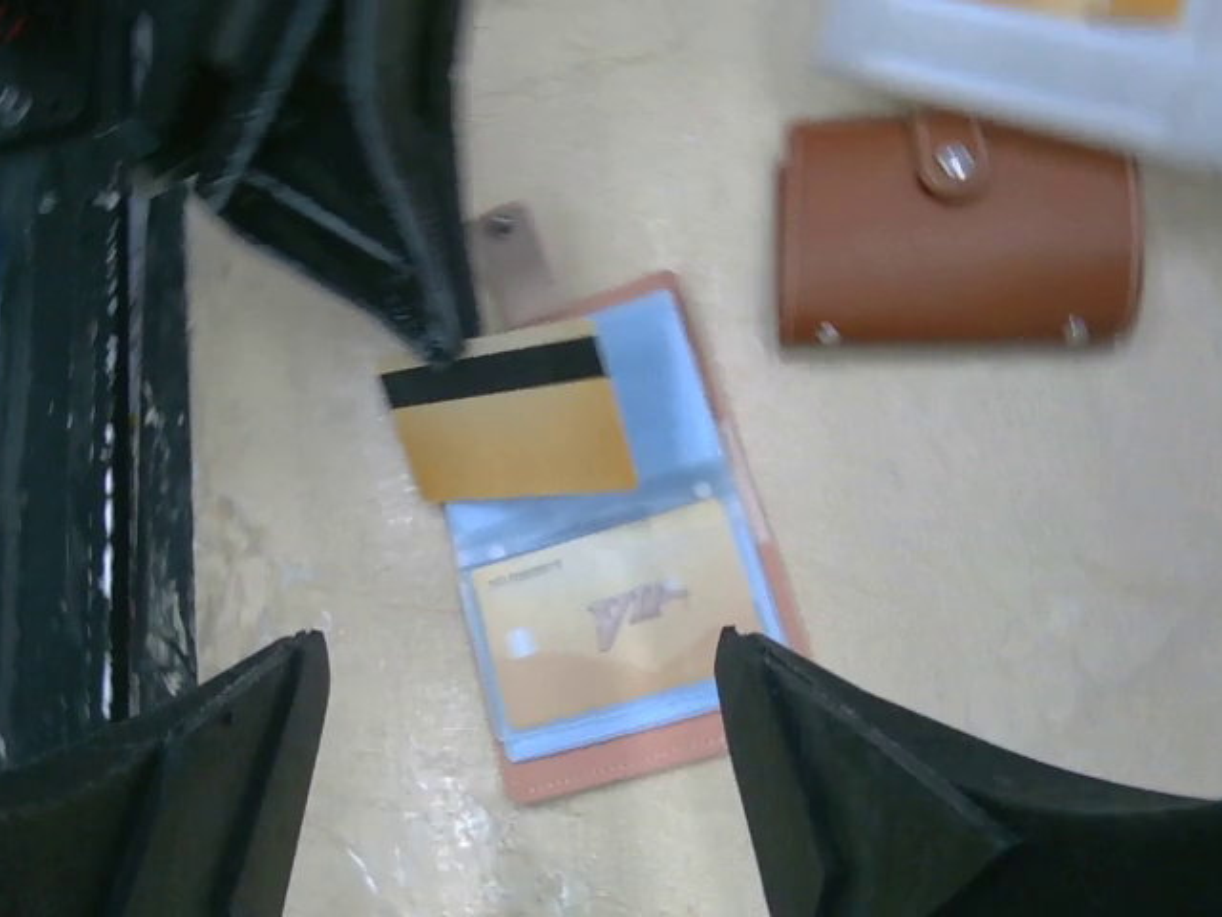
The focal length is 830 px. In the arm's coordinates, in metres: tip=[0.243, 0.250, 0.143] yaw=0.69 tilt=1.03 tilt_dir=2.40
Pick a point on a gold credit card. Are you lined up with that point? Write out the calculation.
Gold credit card: pixel (606, 610)
Where the gripper would land if it went straight down: (612, 685)
Error right in the image ≈ -0.001 m
Error up in the image ≈ 0.023 m
Image right, in the arm's axes = (cos(yaw), sin(yaw)) = (cos(0.69), sin(0.69)) = (0.771, 0.637)
Image up, in the arm's axes = (-sin(yaw), cos(yaw)) = (-0.637, 0.771)
Move = error right * image right + error up * image up = -0.001 * (0.771, 0.637) + 0.023 * (-0.637, 0.771) = (-0.015, 0.017) m
New position = tip + move = (0.243, 0.250) + (-0.015, 0.017) = (0.228, 0.267) m
Distance to move = sqrt((-0.015)^2 + 0.017^2) = 0.023 m
Lined up (within 0.02 m)? 0.023 >= 0.02, so no
